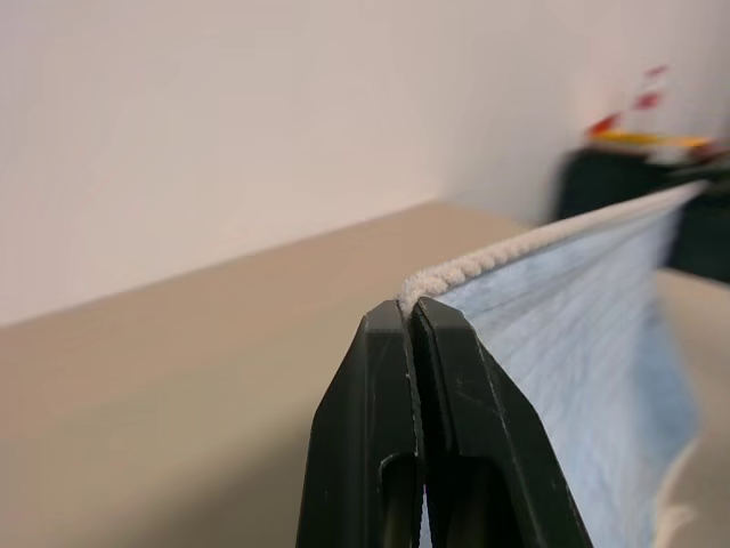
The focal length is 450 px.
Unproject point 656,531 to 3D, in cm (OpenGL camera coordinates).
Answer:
(17.2, -15.2, -26.3)

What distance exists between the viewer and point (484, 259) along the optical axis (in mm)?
112

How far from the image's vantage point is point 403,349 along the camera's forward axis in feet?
0.24

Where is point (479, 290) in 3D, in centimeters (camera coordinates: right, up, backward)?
(2.8, -0.4, -11.3)

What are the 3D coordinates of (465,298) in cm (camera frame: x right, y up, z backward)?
(2.4, -0.5, -10.9)

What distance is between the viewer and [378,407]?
0.06 metres

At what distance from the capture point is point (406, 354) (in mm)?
72

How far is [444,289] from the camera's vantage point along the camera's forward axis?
102 millimetres

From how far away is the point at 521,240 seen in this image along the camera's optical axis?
0.400 feet

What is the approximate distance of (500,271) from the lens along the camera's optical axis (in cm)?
11.6

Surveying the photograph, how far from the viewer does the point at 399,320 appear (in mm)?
81

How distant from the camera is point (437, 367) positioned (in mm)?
71
